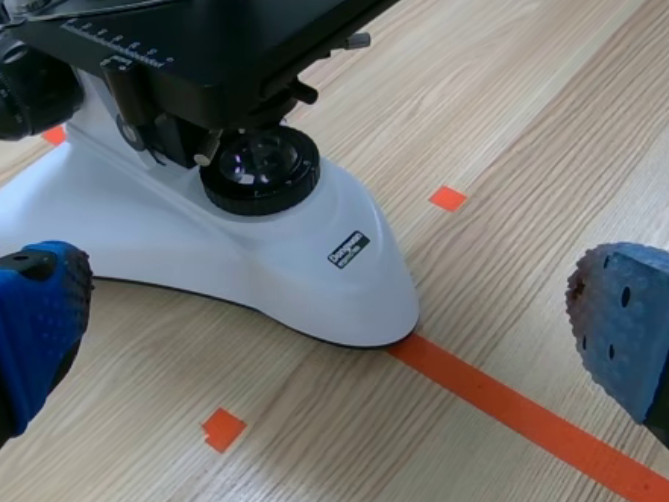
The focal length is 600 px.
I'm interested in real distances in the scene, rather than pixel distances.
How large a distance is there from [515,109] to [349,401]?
279mm

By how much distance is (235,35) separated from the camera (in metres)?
0.21

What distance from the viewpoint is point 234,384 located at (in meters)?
0.33

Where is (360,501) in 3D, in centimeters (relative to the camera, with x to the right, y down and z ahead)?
(1.2, 11.8, 27.9)

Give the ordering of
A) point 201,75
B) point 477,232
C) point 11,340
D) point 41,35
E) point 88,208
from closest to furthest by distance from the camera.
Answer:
point 11,340 → point 201,75 → point 41,35 → point 88,208 → point 477,232

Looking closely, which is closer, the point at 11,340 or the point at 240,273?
the point at 11,340

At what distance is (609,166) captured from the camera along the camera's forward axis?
0.43 metres

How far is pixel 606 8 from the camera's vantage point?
1.859 ft

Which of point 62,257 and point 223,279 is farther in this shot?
point 223,279

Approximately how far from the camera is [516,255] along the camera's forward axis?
0.38 meters

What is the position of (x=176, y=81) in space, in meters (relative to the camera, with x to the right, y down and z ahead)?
(-0.053, -0.057, 0.197)

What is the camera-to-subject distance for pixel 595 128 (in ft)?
1.49

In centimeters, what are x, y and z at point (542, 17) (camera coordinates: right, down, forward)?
(18.8, -21.2, 56.6)

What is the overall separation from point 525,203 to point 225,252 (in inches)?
8.16

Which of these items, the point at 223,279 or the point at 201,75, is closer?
the point at 201,75

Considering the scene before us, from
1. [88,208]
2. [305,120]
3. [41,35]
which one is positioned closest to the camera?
[41,35]

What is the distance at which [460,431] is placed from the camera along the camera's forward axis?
300 millimetres

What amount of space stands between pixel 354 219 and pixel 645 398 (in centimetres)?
23.2

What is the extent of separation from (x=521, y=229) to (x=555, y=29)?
0.25 meters

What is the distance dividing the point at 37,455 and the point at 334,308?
17.7 cm

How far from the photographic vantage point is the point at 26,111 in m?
0.30

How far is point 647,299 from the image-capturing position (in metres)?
0.10

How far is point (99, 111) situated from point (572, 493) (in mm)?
315
